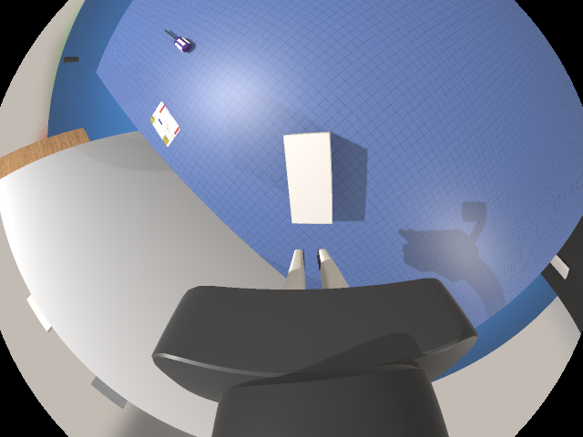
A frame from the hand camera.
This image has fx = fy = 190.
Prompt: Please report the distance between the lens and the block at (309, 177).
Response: 218 millimeters

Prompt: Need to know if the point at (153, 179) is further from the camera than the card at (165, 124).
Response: yes

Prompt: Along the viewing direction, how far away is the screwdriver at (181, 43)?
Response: 203 millimeters

